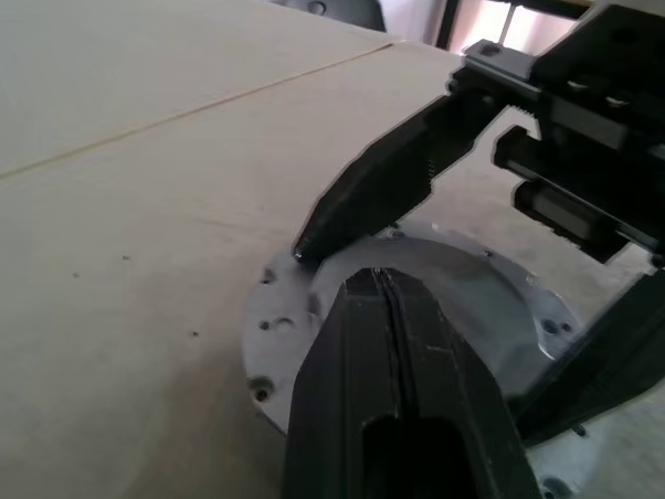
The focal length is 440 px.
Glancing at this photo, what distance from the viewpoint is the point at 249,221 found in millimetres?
196

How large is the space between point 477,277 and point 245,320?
71mm

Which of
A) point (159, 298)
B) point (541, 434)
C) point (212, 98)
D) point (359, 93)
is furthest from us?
point (359, 93)

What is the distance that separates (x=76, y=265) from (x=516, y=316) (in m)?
0.153

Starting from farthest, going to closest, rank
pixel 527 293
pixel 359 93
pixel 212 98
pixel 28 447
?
pixel 359 93
pixel 212 98
pixel 527 293
pixel 28 447

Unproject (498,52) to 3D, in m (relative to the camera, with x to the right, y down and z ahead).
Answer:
(0.049, -0.058, 0.124)

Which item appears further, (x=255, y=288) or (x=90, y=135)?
(x=90, y=135)

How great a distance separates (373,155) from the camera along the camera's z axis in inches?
5.29

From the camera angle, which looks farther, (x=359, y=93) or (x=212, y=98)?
(x=359, y=93)

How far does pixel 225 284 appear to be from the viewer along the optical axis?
163 millimetres

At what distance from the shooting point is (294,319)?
0.118m

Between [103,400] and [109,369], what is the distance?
0.010m

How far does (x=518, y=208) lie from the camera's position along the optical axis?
0.145 metres

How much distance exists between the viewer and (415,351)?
0.211 ft

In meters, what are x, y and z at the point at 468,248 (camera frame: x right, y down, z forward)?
(0.046, 0.000, 0.143)

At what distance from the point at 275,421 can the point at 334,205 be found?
0.209ft

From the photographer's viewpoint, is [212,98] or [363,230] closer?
[363,230]

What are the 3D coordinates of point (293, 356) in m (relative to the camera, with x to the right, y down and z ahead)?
(-0.010, 0.027, 0.109)

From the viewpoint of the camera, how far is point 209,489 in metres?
0.108

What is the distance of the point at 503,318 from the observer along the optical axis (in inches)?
4.69

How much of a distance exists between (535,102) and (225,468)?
0.423 feet

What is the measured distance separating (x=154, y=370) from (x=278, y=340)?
4.6cm

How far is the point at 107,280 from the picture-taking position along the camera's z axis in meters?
0.157
